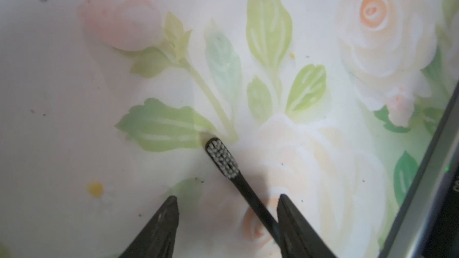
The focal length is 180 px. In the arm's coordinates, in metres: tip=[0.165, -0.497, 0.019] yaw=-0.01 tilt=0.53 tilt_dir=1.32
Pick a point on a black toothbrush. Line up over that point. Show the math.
Black toothbrush: at (216, 148)
Spot straight below the gripper: (227, 199)
Gap right in the image ≈ -0.007 m
Gap up in the image ≈ 0.028 m
Image right, in the arm's axes = (cos(yaw), sin(yaw)) = (cos(-0.01), sin(-0.01)) = (1.000, -0.010)
Image up, in the arm's axes = (-sin(yaw), cos(yaw)) = (0.010, 1.000)
Move = gap right × image right + gap up × image up = -0.007 × (1.000, -0.010) + 0.028 × (0.010, 1.000) = (-0.007, 0.028) m
Target = tip + move = (0.165, -0.497) + (-0.007, 0.028) = (0.158, -0.469) m
Length of the move = √((-0.007)² + 0.028²) = 0.029 m
Already lined up (within 0.02 m)? 0.029 ≥ 0.02, so no
